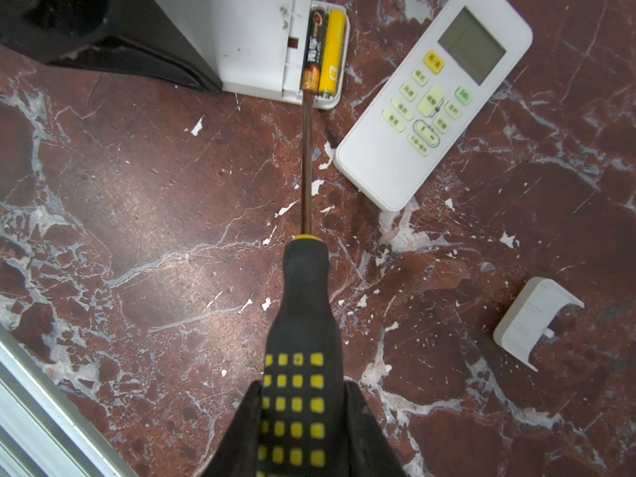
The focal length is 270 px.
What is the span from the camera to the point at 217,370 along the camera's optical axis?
185 mm

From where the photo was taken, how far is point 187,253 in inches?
6.90

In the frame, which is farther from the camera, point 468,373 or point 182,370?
point 468,373

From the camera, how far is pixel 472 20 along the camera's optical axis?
16.8 centimetres

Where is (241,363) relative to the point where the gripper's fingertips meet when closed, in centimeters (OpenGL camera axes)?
(-4.7, -3.1, -9.3)

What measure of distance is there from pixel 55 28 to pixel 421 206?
198mm

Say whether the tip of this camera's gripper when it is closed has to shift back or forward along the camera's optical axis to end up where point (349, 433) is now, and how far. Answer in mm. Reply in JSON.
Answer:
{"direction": "back", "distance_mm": 29}

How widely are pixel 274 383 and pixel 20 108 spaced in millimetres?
224

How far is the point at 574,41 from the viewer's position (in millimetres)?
193

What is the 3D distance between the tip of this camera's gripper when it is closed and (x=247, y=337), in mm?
102

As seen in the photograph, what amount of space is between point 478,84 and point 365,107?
0.221 ft

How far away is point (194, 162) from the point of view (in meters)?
0.17

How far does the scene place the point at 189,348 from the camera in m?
0.18

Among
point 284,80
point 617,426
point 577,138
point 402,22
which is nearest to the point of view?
point 284,80

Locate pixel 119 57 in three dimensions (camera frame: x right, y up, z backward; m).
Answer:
(-0.096, 0.082, -0.124)

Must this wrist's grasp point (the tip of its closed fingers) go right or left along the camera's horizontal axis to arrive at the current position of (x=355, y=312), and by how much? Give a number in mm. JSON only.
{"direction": "right", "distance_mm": 33}

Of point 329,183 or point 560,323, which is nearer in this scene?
point 329,183

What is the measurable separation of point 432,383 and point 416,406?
2.0cm

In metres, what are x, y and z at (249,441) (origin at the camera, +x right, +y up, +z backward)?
(-0.016, -0.043, -0.059)

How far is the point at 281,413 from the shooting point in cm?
6.7

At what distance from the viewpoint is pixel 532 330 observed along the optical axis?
0.20 metres

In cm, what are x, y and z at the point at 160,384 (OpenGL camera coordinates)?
(-11.1, -9.7, -18.1)

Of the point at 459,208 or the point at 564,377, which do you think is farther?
the point at 564,377

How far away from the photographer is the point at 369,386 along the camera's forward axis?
0.20 meters

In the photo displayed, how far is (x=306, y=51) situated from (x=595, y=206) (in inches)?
8.84

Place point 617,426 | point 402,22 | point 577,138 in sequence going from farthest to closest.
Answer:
point 617,426, point 577,138, point 402,22

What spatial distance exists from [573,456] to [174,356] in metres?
0.32
